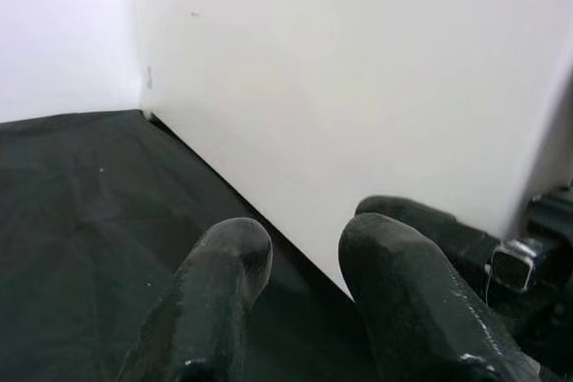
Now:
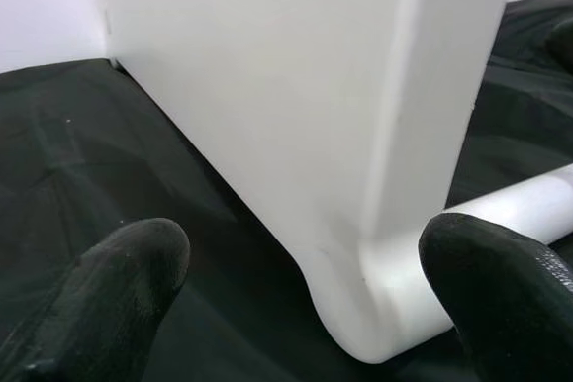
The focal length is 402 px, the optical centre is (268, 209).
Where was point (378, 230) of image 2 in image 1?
hidden
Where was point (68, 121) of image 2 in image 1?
[101, 170]
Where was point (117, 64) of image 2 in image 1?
[151, 116]
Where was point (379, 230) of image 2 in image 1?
hidden
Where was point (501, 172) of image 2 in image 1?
hidden
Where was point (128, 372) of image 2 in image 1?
on the gripper
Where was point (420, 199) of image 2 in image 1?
hidden
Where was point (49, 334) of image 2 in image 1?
on the gripper
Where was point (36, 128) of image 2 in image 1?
[70, 175]
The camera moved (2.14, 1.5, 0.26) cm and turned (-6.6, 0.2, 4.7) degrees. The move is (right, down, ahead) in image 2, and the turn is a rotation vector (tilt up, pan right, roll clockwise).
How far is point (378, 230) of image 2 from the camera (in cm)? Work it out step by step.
In image 1: hidden, so can't triangulate
Estimated depth ≈ 13.9 cm
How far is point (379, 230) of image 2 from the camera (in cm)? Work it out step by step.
In image 1: hidden, so can't triangulate
Estimated depth ≈ 13.9 cm
